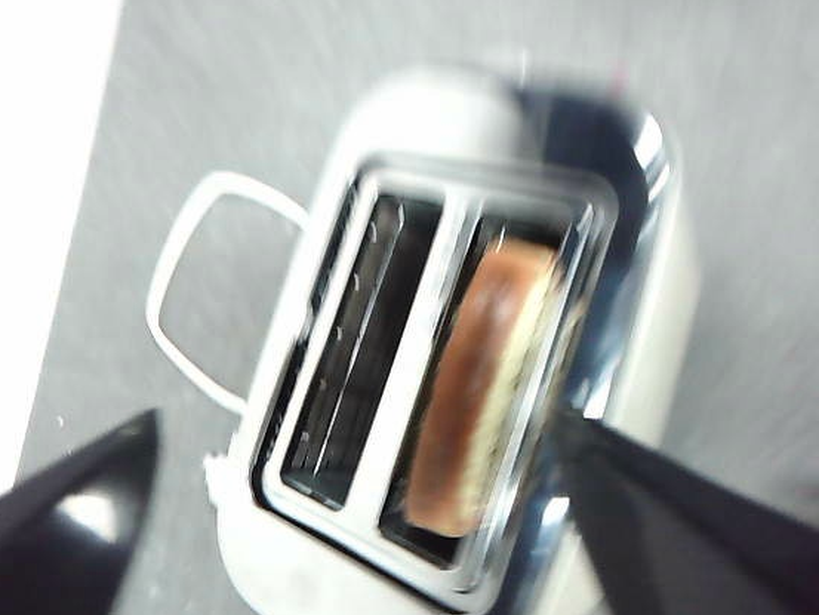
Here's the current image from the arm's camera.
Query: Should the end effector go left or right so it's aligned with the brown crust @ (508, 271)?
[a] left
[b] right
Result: b
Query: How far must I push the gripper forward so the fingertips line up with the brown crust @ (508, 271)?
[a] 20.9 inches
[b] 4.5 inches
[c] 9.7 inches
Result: b
